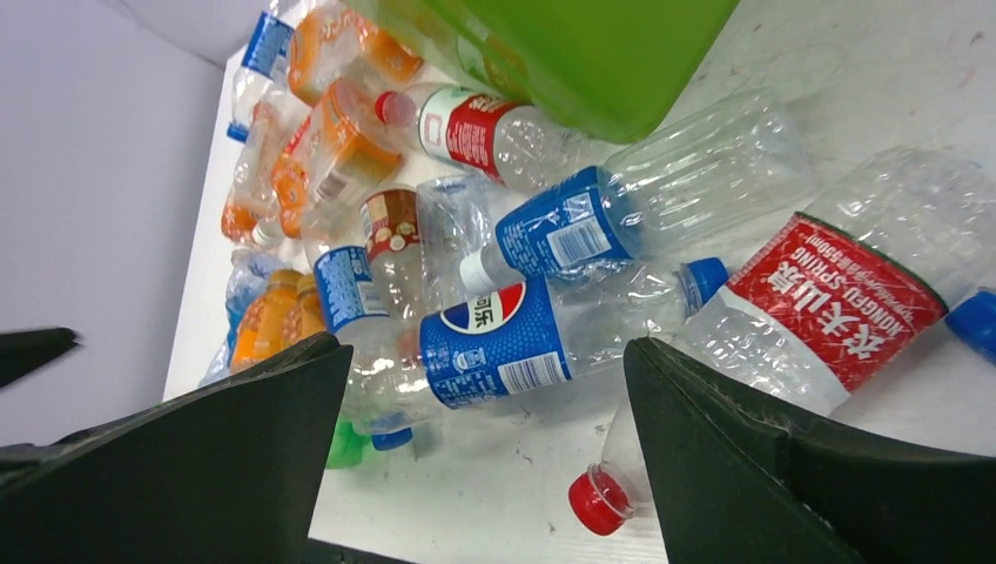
Operator: Which side edge, right or left, would the blue cap at <969, 322> leave the frame through if it took the shortest horizontal path out? Return JSON.
Robot: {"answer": "right"}
Operator: If the image were cropped to keep only x >= width / 2, would the blue cap at <969, 322> be cut out? Return JSON.
Robot: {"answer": "no"}
